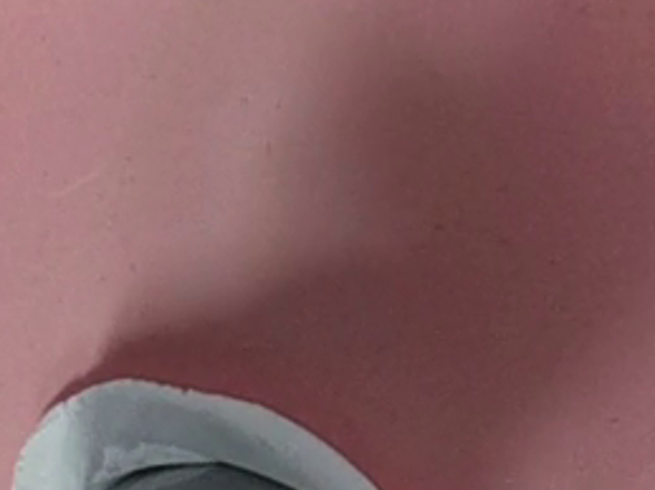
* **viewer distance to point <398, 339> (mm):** 105
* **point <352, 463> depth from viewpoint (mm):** 111
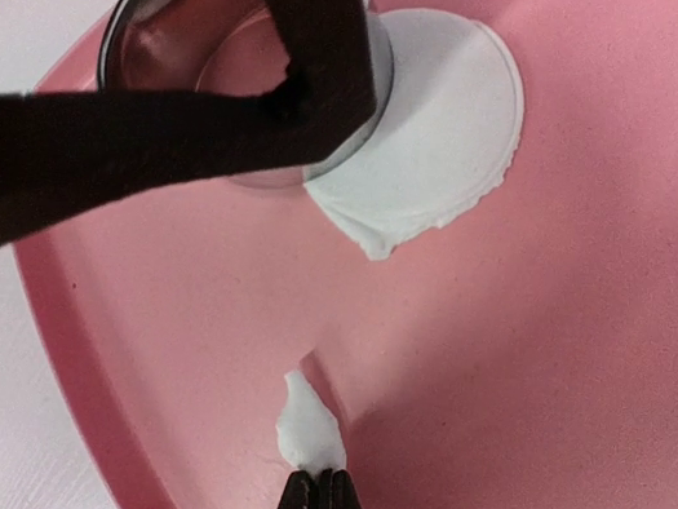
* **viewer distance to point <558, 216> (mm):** 89
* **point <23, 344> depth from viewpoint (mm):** 127
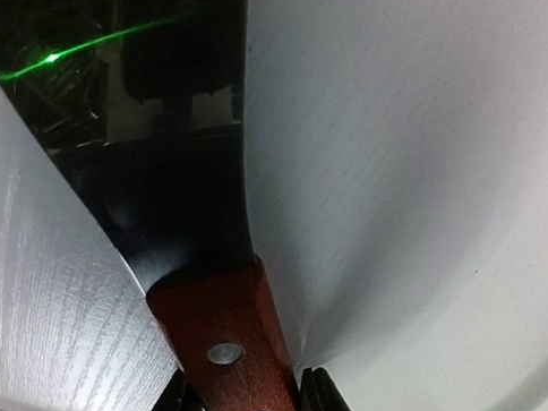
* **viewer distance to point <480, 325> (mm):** 116
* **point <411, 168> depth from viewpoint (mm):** 76
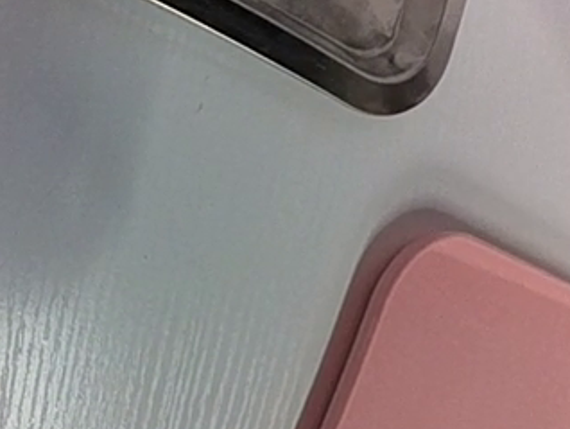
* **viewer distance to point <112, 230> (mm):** 162
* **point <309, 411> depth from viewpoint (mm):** 215
